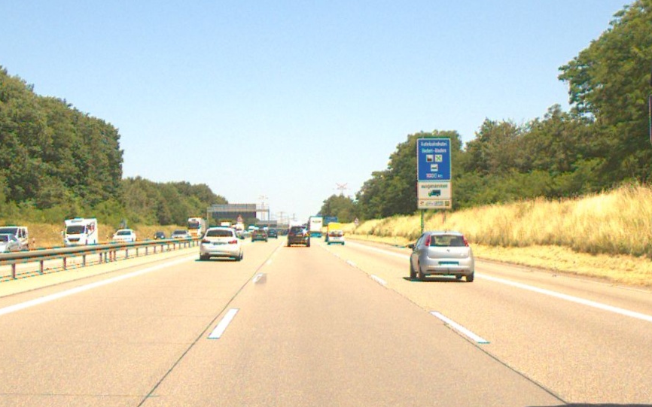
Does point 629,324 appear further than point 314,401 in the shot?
Yes

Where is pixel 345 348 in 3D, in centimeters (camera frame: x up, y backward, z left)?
(-178, -1563, -25)

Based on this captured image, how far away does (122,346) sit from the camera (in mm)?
15567

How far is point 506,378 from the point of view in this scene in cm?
1277

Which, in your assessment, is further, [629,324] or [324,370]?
[629,324]

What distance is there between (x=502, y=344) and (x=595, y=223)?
3620 centimetres

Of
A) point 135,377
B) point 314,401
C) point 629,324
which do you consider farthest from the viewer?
point 629,324

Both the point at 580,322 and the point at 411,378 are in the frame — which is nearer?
the point at 411,378

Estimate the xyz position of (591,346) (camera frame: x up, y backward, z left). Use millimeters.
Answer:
(-1845, -16476, -3595)

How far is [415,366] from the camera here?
45.1ft

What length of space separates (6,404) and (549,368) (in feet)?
20.3

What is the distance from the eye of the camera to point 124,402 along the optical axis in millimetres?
10709

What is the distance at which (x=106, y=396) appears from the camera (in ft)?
36.1

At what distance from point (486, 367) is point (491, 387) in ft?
5.57

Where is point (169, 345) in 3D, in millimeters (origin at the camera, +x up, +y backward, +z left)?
(-1751, -15654, 2018)

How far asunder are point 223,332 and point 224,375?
5197mm

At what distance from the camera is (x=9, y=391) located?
443 inches

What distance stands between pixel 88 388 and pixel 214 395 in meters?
1.31

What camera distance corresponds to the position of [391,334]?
17.8 m

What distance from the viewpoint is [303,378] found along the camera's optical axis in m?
12.5

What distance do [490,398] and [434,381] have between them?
1.26m

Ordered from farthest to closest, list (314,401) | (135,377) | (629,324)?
(629,324)
(135,377)
(314,401)

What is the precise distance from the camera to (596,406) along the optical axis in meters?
10.7
